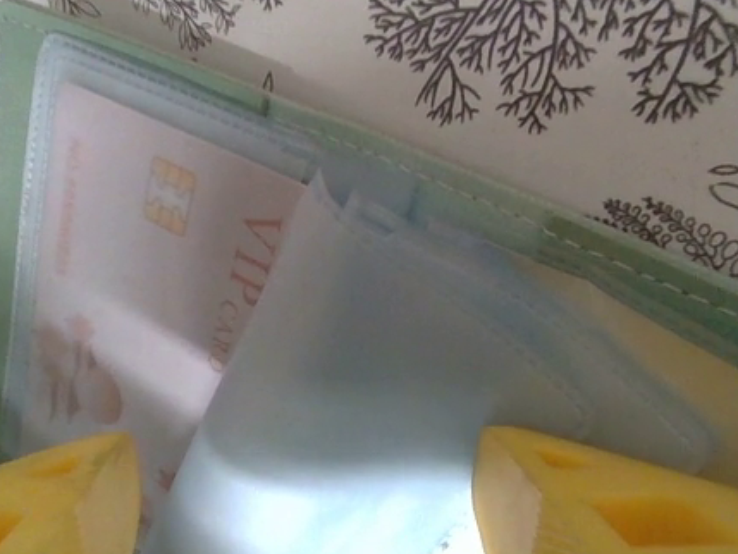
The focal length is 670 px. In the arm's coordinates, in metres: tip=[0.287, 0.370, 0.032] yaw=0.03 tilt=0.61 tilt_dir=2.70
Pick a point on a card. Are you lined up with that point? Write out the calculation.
Card: at (131, 291)
Spot straight below the gripper: (327, 442)
Error right in the image: about -0.040 m
Error up in the image: about 0.016 m
Image right, in the arm's axes = (cos(yaw), sin(yaw)) = (cos(0.03), sin(0.03)) = (1.000, 0.030)
Image up, in the arm's axes = (-sin(yaw), cos(yaw)) = (-0.030, 1.000)
Move = error right * image right + error up * image up = -0.040 * (1.000, 0.030) + 0.016 * (-0.030, 1.000) = (-0.040, 0.015) m
New position = tip + move = (0.287, 0.370) + (-0.040, 0.015) = (0.247, 0.385) m
Distance to move = sqrt((-0.040)^2 + 0.015^2) = 0.043 m
Lined up (within 0.02 m)? 0.043 >= 0.02, so no
